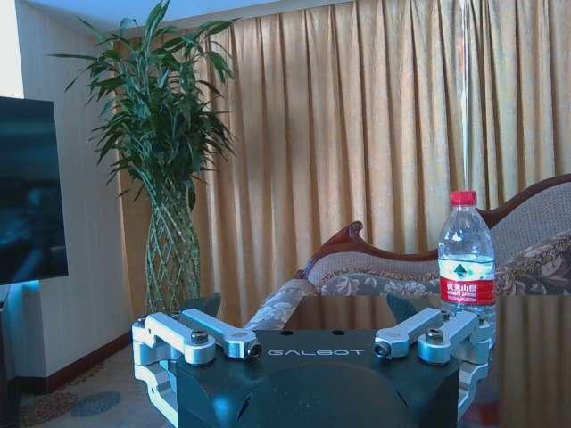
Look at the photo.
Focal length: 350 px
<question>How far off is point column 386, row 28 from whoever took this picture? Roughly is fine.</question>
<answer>Approximately 229cm</answer>
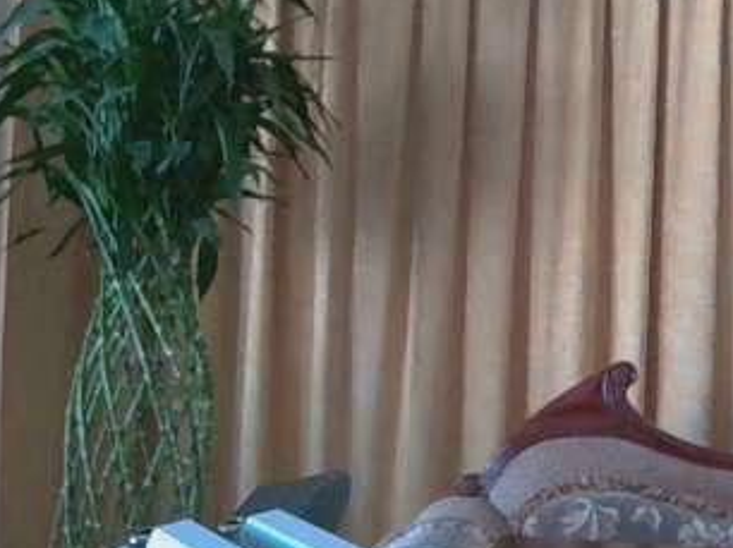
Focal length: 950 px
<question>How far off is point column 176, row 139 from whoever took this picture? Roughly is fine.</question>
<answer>Approximately 199cm</answer>
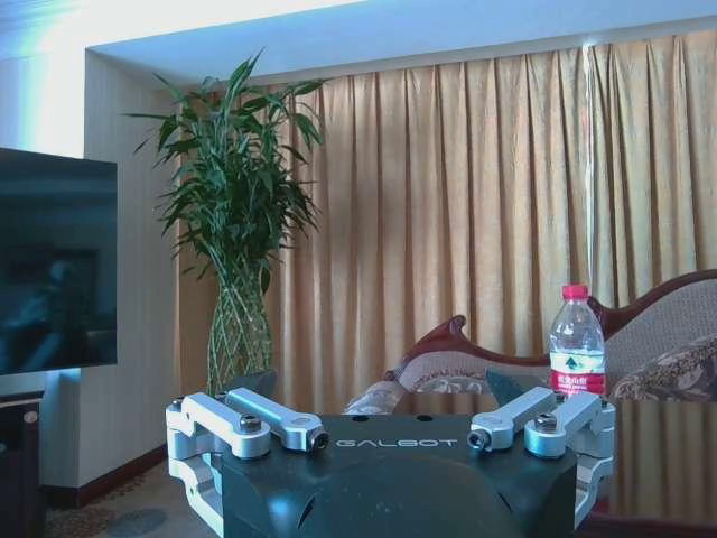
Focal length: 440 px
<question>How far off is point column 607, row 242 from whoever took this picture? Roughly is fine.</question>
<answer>Approximately 235cm</answer>
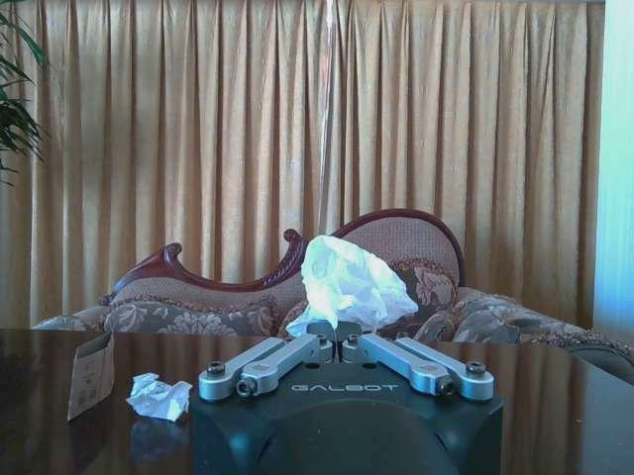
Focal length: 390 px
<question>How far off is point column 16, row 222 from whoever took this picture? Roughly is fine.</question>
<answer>Approximately 233cm</answer>
